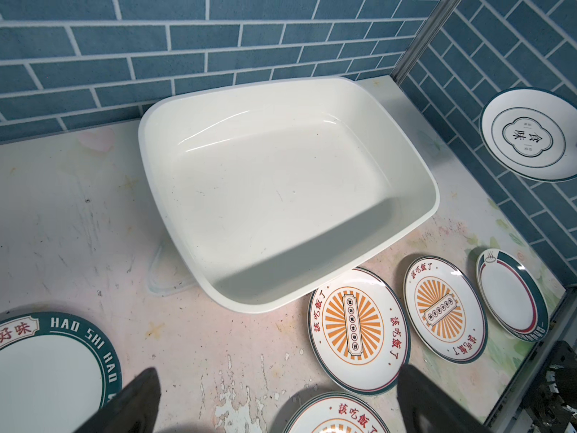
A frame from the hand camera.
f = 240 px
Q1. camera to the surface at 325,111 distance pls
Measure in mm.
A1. 561 mm

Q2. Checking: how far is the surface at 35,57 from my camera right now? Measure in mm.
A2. 318 mm

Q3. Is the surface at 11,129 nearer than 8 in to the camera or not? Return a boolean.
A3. false

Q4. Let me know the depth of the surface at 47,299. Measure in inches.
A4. 11.0 in

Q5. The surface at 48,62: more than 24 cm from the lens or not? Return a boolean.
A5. true

